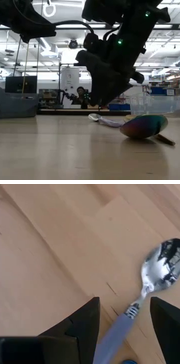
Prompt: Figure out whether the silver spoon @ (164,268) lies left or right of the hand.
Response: right

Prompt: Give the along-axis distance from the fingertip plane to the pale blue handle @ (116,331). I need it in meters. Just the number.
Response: 0.014

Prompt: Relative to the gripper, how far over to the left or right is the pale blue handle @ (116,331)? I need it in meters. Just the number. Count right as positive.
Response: -0.007

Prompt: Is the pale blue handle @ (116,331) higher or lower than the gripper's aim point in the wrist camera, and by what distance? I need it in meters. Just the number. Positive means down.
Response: +0.036

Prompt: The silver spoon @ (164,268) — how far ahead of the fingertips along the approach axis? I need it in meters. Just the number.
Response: 0.035

